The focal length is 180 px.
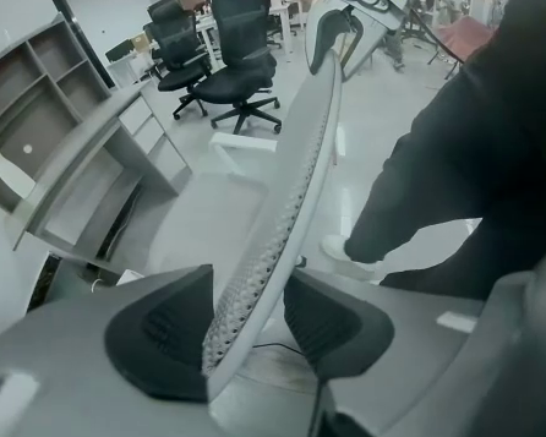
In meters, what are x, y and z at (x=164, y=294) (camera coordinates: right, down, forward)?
(-0.037, 0.029, 0.059)

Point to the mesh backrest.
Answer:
(302, 174)

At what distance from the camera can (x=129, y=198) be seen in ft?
3.877

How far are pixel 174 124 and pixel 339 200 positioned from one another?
5.995 feet

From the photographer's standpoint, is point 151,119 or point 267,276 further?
point 151,119

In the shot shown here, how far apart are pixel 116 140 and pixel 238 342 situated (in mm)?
1170

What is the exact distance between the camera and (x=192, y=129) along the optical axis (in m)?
1.559

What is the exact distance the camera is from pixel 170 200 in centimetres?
119.9

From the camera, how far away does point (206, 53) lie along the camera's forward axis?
3.314 ft

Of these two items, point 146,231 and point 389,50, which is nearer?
point 146,231

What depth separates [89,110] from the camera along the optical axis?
2.211 feet

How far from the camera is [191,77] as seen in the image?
4.091 feet

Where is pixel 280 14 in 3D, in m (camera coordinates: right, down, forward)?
(0.202, -2.432, 1.407)

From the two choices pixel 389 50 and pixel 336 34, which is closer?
pixel 336 34

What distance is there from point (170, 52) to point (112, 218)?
6.122 ft

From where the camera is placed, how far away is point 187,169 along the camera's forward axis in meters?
1.250

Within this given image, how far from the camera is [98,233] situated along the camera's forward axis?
798 millimetres

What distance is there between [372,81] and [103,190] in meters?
2.724
